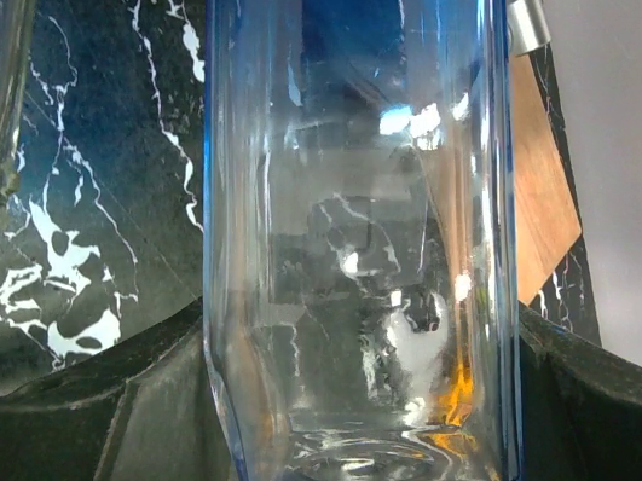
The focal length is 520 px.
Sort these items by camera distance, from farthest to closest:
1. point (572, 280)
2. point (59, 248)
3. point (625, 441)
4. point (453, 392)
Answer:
point (572, 280) → point (59, 248) → point (453, 392) → point (625, 441)

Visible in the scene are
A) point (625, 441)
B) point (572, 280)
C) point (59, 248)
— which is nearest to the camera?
point (625, 441)

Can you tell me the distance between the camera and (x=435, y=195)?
0.09 metres

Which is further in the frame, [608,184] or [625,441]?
[608,184]

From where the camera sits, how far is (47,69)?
0.727 feet

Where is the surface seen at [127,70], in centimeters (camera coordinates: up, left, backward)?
(7.7, 8.7, -24.2)

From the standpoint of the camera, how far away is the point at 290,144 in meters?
0.10

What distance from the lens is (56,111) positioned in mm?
223

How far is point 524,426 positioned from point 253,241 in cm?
6.1

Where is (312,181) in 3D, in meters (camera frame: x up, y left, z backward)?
(0.011, 0.001, -0.094)

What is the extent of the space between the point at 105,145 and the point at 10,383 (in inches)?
4.00

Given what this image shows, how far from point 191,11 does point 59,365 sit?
6.88 inches

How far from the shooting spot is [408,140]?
9.3 centimetres

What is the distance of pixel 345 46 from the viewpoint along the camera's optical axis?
0.10 meters

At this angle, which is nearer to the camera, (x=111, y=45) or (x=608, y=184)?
(x=111, y=45)

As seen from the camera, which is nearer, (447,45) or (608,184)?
(447,45)

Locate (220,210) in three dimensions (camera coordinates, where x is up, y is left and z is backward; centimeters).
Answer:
(0.5, 1.8, -9.7)

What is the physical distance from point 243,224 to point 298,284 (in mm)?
15

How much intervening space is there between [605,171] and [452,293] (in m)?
0.52

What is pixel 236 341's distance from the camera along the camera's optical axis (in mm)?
95

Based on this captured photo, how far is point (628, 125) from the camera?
0.50 metres

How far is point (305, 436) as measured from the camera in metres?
0.09

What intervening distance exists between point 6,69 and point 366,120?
112 millimetres
